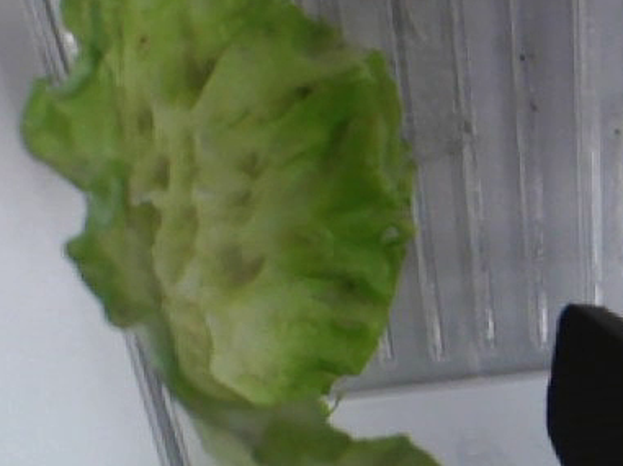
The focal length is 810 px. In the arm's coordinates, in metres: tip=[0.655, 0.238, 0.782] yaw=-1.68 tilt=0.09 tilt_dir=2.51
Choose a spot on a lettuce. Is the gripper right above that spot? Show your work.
Lettuce: at (224, 133)
Where the gripper would land: (256, 260)
Error right in the image: about -0.006 m
Error up in the image: about 0.026 m
Image right, in the arm's axes = (cos(yaw), sin(yaw)) = (cos(-1.68), sin(-1.68)) = (-0.109, -0.994)
Image up, in the arm's axes = (-sin(yaw), cos(yaw)) = (0.994, -0.109)
Move = error right * image right + error up * image up = -0.006 * (-0.109, -0.994) + 0.026 * (0.994, -0.109) = (0.026, 0.003) m
Goal = tip + move = (0.655, 0.238) + (0.026, 0.003) = (0.681, 0.241) m
Distance to move = sqrt(0.026^2 + 0.003^2) = 0.026 m
Lined up (within 0.02 m)? 0.026 >= 0.02, so no
